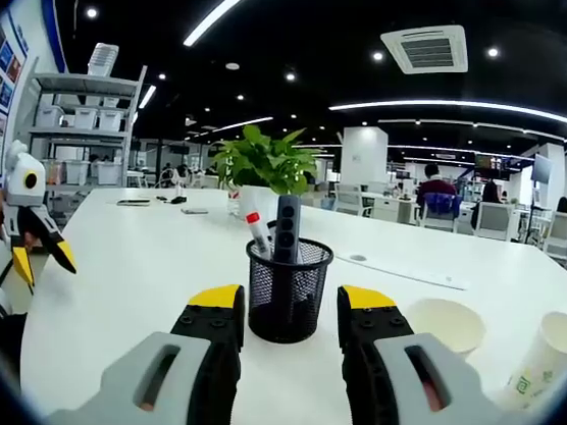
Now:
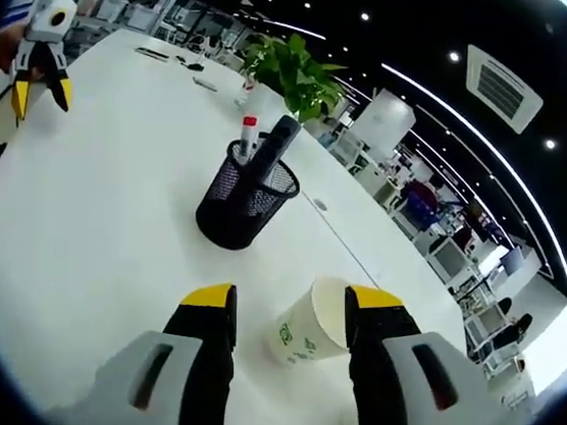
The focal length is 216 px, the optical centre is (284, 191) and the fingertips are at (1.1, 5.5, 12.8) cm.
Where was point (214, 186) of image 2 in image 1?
[254, 292]
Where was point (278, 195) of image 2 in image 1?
[317, 266]
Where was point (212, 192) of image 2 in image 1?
[255, 298]
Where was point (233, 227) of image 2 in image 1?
[291, 320]
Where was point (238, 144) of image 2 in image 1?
[253, 244]
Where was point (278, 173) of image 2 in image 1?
[305, 250]
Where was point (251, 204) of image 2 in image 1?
[297, 289]
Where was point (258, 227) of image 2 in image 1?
[315, 307]
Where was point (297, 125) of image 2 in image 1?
[295, 199]
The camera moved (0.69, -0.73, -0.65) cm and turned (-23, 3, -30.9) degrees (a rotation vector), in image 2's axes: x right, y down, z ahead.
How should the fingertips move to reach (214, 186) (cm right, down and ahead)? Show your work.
Same point in image 1: (254, 292)
Lens distortion: too large to triangulate
Depth by eye ≈ 22.5 cm
Right of the camera ≈ -7.6 cm
Down from the camera ≈ -0.6 cm
From the fingertips = (right, down, depth) − fingertips = (-7.6, -0.6, 22.5) − (1.1, 5.5, 12.8) = (-8.7, -6.1, 9.7) cm
If I closed now, would that point be between the fingertips? no
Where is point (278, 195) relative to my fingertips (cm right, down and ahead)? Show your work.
Same point in image 1: (317, 266)
Lens distortion: too large to triangulate
Depth by eye ≈ 20.5 cm
Right of the camera = (x − centre x) × depth / focal length = (278 − 284) × 20.5 / 216 = -0.6 cm
Down from the camera = (y − centre y) × depth / focal length = (195 − 191) × 20.5 / 216 = 0.4 cm
From the fingertips = (right, down, depth) − fingertips = (-0.6, 0.4, 20.5) − (1.1, 5.5, 12.8) = (-1.7, -5.1, 7.7) cm
If I closed now, would that point be between the fingertips? no
